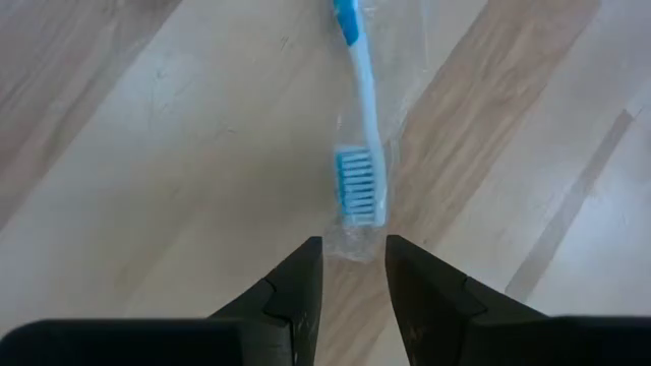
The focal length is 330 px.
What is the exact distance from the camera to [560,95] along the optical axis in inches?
5.92

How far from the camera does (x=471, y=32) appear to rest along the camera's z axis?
13.5 cm

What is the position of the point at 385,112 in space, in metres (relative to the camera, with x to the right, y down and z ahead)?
(0.022, -0.029, 0.129)

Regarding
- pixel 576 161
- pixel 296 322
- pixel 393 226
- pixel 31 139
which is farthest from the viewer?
pixel 576 161

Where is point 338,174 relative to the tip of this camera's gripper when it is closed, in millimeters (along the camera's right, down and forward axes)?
(-6, -23, 6)

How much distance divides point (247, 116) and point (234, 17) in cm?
3.3

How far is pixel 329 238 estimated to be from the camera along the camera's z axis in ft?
0.42

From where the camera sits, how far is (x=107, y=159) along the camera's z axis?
0.10 metres

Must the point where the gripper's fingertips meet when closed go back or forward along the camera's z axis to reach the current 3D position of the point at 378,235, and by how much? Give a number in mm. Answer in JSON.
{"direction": "forward", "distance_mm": 24}

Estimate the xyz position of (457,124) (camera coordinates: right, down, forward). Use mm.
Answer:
(54, -26, 138)

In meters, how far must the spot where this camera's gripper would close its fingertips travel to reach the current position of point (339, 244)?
0.02

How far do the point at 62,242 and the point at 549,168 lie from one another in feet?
0.65

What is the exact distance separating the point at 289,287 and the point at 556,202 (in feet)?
0.48

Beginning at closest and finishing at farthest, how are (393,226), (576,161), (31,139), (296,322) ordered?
(296,322) → (31,139) → (393,226) → (576,161)

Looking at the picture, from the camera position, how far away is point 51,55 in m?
0.10

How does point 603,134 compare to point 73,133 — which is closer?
point 73,133

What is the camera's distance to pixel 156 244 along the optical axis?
11.2cm

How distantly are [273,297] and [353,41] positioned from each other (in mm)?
90

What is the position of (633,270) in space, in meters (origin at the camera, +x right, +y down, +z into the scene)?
(0.164, 0.045, 0.174)

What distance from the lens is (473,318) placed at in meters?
0.06

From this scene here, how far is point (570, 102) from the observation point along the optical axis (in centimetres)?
15.2

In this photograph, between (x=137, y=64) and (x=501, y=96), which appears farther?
(x=501, y=96)

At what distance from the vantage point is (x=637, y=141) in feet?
0.54

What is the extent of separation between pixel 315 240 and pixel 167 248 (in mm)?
53

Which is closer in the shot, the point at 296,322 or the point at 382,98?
the point at 296,322

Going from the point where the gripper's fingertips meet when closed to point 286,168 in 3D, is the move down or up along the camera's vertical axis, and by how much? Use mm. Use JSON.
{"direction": "up", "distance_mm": 26}

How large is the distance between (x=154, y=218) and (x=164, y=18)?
0.07m
